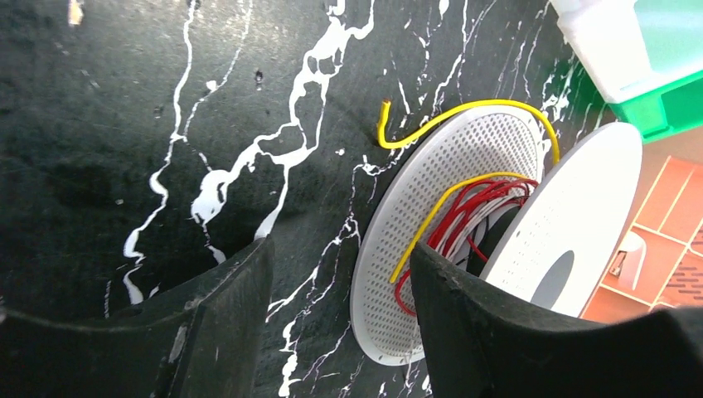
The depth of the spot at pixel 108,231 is 4.4 inches.
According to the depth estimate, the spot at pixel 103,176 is 4.1 inches from the camera.
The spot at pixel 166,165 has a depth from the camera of 4.5 inches.
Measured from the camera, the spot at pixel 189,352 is 2.8 inches away.
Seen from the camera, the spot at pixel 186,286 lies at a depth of 3.6 inches.
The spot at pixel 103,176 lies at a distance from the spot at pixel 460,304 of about 4.2 inches.
